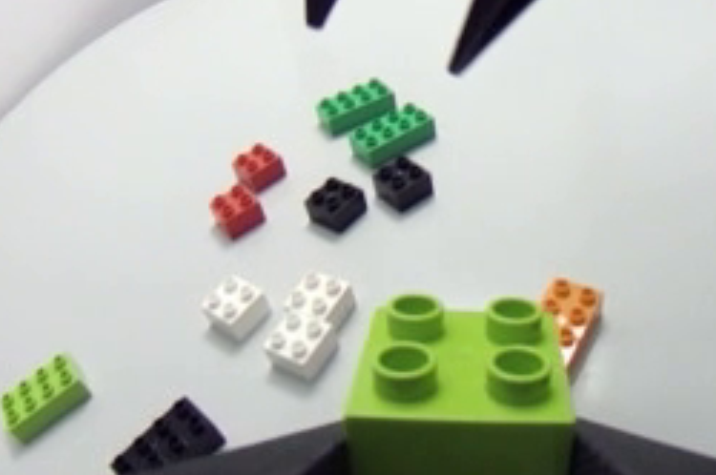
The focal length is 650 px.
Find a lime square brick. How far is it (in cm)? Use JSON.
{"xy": [462, 402], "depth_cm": 8.9}
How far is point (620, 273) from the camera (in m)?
0.404
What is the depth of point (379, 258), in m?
0.435
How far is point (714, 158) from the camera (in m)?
0.474
